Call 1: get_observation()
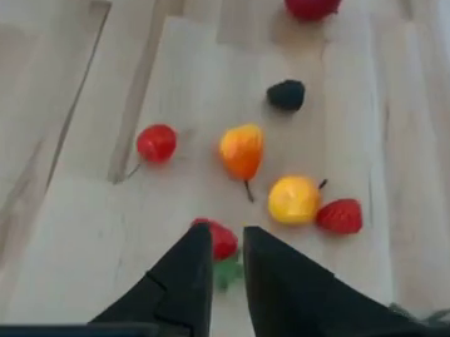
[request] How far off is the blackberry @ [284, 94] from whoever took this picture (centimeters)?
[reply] 29.1 cm
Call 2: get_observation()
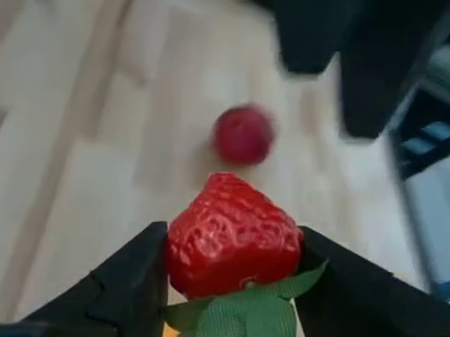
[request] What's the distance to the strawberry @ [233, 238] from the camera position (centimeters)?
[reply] 8.5 cm
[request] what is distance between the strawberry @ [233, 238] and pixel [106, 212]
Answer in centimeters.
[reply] 17.4 cm
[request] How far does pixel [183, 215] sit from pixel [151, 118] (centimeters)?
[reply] 22.0 cm
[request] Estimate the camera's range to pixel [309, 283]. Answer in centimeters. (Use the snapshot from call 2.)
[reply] 9.0 cm
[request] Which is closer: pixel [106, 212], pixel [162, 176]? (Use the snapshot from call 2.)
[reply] Pixel [106, 212]
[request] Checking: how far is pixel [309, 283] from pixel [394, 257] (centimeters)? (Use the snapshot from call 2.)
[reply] 30.8 cm
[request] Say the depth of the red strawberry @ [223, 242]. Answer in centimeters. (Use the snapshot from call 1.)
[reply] 22.1 cm
